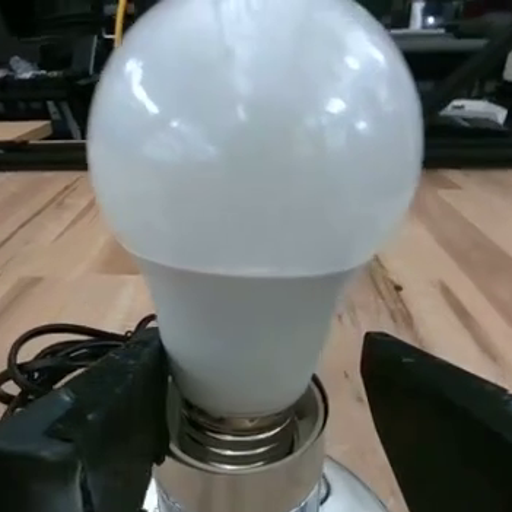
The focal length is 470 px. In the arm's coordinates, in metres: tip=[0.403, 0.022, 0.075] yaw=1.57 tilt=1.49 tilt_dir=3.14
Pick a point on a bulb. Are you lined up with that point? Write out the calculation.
Bulb: at (254, 126)
Where the gripper would land if lowered straight down: below the image
Error right in the image: about -0.004 m
Error up in the image: about -0.029 m (measured in the arm's xy plane; from this camera angle, the point appears above the landing spot)
Image right, in the arm's axes = (cos(yaw), sin(yaw)) = (cos(1.57), sin(1.57)) = (0.001, 1.000)
Image up, in the arm's axes = (-sin(yaw), cos(yaw)) = (-1.000, 0.001)
Move = error right * image right + error up * image up = -0.004 * (0.001, 1.000) + (-0.029) * (-1.000, 0.001) = (0.029, -0.004) m
Target = tip + move = (0.403, 0.022) + (0.029, -0.004) = (0.432, 0.018) m
Length of the move = sqrt(0.029^2 + (-0.004)^2) = 0.029 m
Lined up (within 0.02 m)? 0.029 >= 0.02, so no
